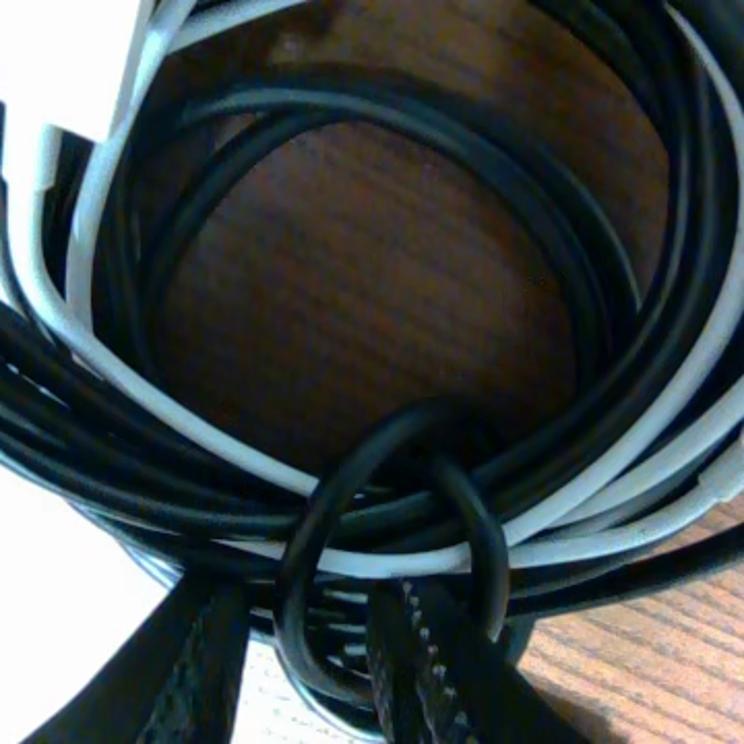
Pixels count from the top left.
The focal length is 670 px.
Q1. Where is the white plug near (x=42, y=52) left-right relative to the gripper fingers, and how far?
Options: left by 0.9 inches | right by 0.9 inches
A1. left by 0.9 inches

